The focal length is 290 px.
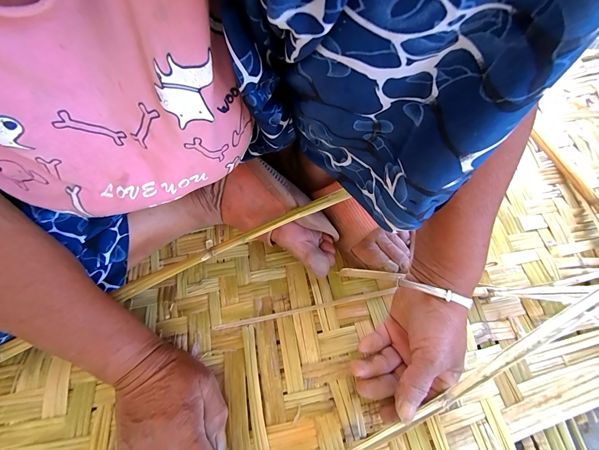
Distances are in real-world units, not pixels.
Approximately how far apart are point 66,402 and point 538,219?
0.59m

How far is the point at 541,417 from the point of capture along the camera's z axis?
0.28 meters

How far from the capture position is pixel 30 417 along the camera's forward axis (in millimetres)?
286

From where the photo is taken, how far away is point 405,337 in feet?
0.95

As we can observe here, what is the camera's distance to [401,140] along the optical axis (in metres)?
0.15

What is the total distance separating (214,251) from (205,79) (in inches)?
7.29

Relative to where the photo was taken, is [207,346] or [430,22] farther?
[207,346]

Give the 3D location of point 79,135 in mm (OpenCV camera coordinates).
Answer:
(-141, -57, 184)

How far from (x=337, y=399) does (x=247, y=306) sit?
13.5cm

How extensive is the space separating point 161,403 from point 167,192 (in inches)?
7.22

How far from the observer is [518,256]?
357 mm

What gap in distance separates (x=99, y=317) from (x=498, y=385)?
394mm

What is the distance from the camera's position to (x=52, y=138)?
17.7 centimetres

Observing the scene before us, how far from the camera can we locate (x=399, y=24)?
8.6cm

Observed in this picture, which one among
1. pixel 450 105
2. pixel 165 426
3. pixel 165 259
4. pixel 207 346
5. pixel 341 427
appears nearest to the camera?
pixel 450 105

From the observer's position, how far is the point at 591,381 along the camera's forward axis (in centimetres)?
29.8

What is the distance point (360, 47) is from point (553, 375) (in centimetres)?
38.7

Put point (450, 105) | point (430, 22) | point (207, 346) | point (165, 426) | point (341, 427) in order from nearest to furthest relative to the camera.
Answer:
point (430, 22) < point (450, 105) < point (165, 426) < point (341, 427) < point (207, 346)

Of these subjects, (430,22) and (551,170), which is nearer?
(430,22)

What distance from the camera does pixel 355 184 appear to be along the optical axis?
21.3cm

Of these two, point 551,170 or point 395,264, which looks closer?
point 395,264

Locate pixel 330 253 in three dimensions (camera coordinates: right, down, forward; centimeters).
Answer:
(3.7, 3.3, 33.6)

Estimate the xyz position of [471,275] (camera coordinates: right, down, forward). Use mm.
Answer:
(147, 44, 247)
